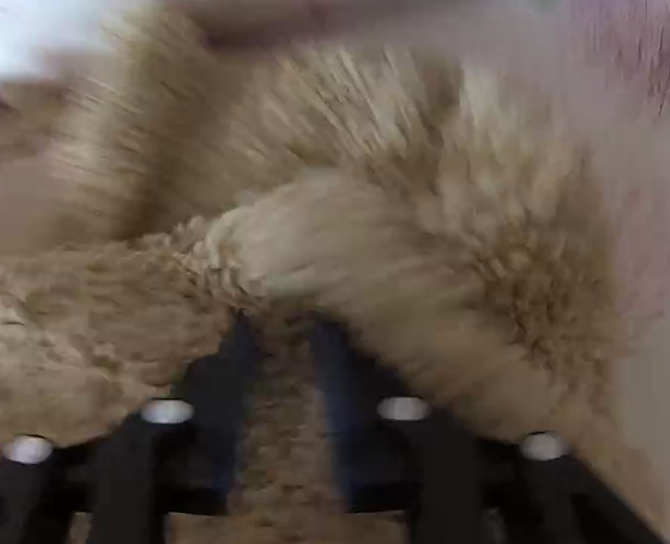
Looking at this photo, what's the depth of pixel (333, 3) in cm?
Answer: 20.0
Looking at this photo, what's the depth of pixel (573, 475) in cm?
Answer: 6.6
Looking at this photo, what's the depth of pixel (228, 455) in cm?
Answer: 7.4
